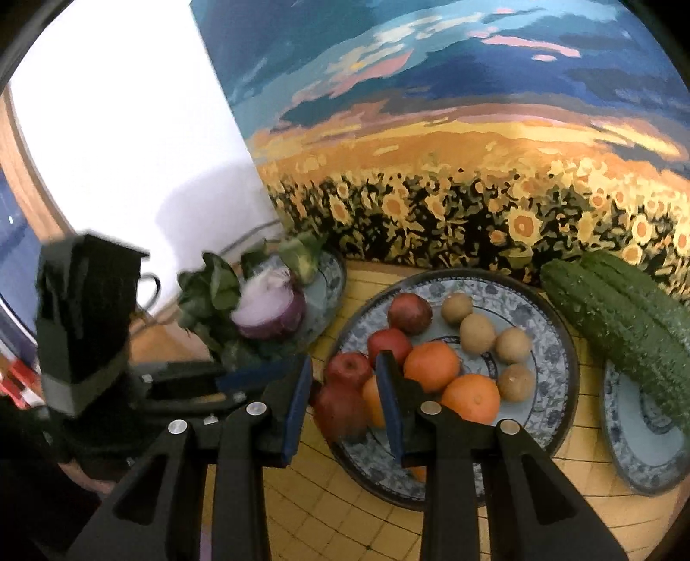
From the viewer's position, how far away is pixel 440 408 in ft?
0.248

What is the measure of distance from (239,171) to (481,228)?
1.059ft

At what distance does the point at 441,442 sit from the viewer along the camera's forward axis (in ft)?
0.198

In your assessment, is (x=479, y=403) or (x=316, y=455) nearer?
(x=479, y=403)

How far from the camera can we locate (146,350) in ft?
1.181

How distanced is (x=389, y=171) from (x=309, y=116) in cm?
8.8

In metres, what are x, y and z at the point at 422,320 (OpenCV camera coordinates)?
(0.053, 0.021, 0.175)

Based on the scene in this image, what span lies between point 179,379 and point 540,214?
27.1 cm

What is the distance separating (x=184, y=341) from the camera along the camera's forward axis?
12.77 inches

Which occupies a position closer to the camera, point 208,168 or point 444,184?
point 444,184

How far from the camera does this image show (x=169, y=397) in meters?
0.135

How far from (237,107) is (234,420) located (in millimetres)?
296

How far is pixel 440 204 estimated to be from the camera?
0.633ft

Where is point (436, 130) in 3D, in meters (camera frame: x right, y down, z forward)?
(0.063, -0.110, 0.153)

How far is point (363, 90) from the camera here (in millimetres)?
156

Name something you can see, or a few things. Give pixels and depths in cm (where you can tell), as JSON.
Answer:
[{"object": "bumpy green gourd", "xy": [617, 319]}, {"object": "fruit plate", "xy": [556, 341], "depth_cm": 13.2}]

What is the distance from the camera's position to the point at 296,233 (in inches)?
12.71

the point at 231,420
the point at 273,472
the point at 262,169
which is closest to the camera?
the point at 231,420
